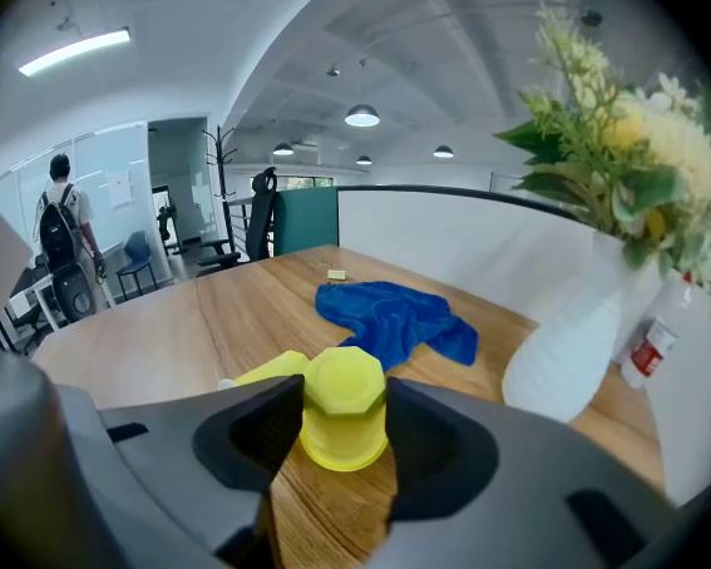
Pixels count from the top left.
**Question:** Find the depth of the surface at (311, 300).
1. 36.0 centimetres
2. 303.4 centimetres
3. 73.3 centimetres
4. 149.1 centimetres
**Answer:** 1. 36.0 centimetres

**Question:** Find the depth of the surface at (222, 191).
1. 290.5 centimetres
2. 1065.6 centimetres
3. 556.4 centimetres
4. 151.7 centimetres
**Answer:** 4. 151.7 centimetres

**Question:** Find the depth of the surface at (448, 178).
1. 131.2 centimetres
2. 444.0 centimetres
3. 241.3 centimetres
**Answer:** 2. 444.0 centimetres

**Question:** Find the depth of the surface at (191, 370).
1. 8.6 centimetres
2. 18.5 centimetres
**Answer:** 2. 18.5 centimetres

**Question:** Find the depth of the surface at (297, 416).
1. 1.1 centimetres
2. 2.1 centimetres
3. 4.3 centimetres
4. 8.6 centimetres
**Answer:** 4. 8.6 centimetres

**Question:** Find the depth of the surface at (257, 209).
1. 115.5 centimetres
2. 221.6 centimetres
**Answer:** 1. 115.5 centimetres

